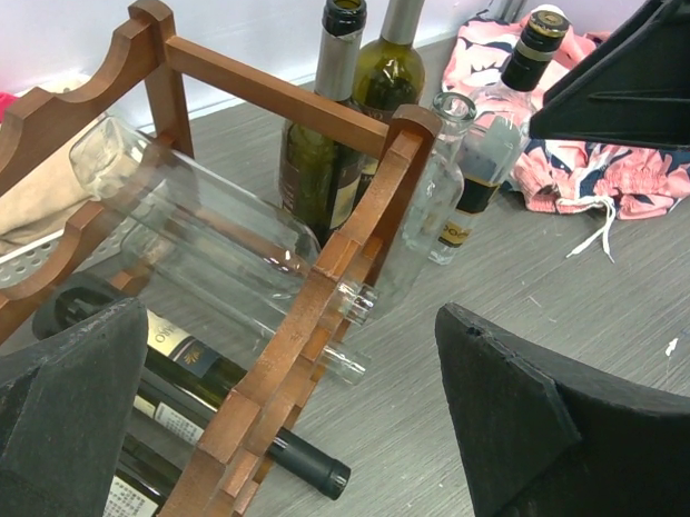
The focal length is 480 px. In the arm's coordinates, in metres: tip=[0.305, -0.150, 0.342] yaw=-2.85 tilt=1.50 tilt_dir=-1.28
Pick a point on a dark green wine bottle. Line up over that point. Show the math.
Dark green wine bottle: pixel (146, 478)
Spot straight below the gripper: (272, 496)
Offset right in the picture ≈ -0.092 m
Offset up in the picture ≈ -0.002 m
Picture right, in the arm's axes = (cos(yaw), sin(yaw)) = (cos(-2.85), sin(-2.85)) = (-0.958, -0.287)
Picture up, in the arm's axes = (-sin(yaw), cos(yaw)) = (0.287, -0.958)
Move = offset right × picture right + offset up × picture up = -0.092 × (-0.958, -0.287) + (-0.002) × (0.287, -0.958) = (0.088, 0.028) m
New position = tip + move = (0.305, -0.150) + (0.088, 0.028) = (0.393, -0.122) m
Distance to move = √(0.088² + 0.028²) = 0.092 m
Lined up already (within 0.02 m)? 0.092 ≥ 0.02, so no
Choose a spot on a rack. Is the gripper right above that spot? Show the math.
Rack: pixel (151, 55)
Spot straight below the gripper: (272, 496)
Offset right in the picture ≈ -0.101 m
Offset up in the picture ≈ 0.248 m
Picture right, in the arm's axes = (cos(yaw), sin(yaw)) = (cos(-2.85), sin(-2.85)) = (-0.958, -0.287)
Picture up, in the arm's axes = (-sin(yaw), cos(yaw)) = (0.287, -0.958)
Move = offset right × picture right + offset up × picture up = -0.101 × (-0.958, -0.287) + 0.248 × (0.287, -0.958) = (0.168, -0.209) m
New position = tip + move = (0.305, -0.150) + (0.168, -0.209) = (0.473, -0.359) m
Distance to move = √(0.168² + (-0.209)²) = 0.268 m
Lined up (within 0.02 m)? 0.268 ≥ 0.02, so no
